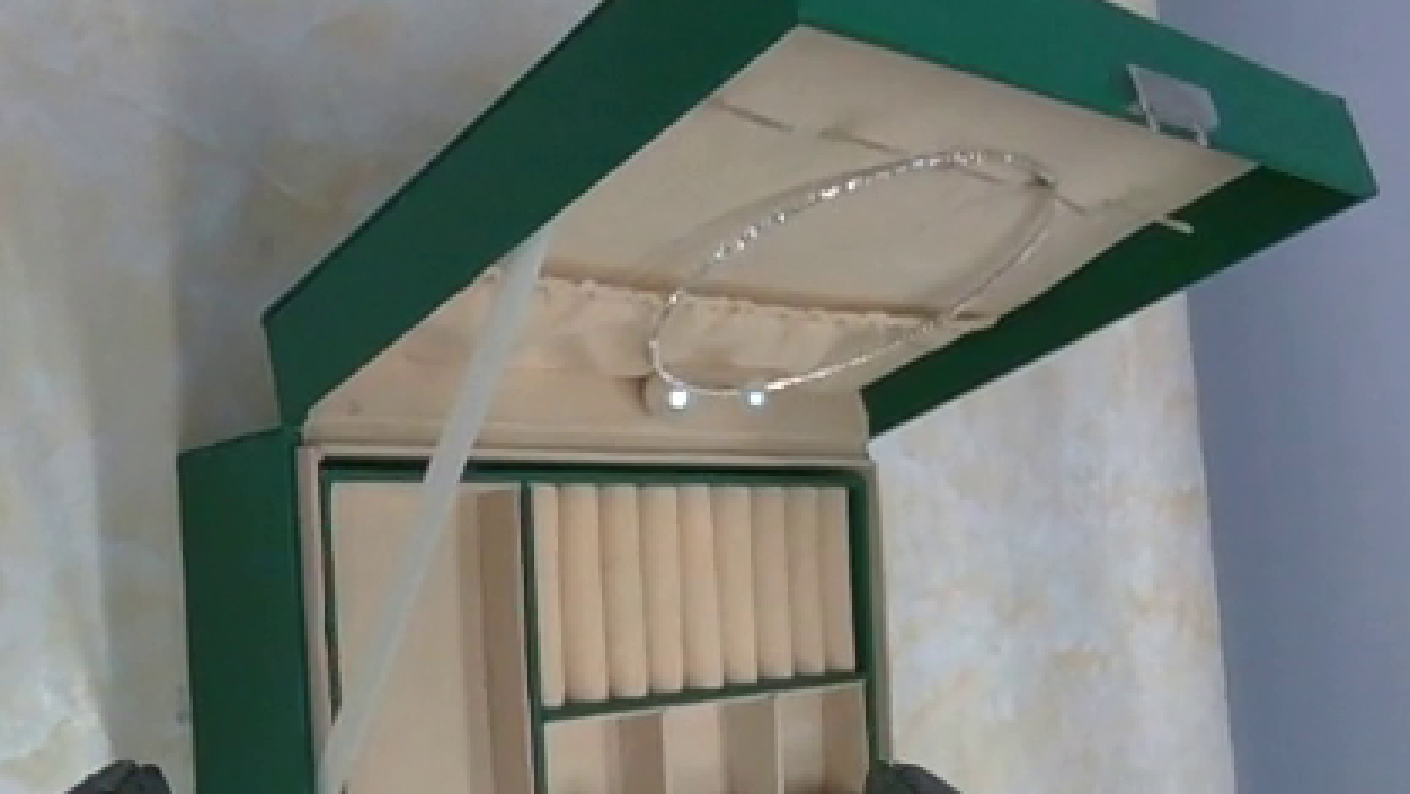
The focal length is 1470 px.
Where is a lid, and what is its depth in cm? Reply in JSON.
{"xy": [870, 163], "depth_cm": 32.7}
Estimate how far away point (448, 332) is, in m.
0.37
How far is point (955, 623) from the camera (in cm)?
62.7
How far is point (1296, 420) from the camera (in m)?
0.81
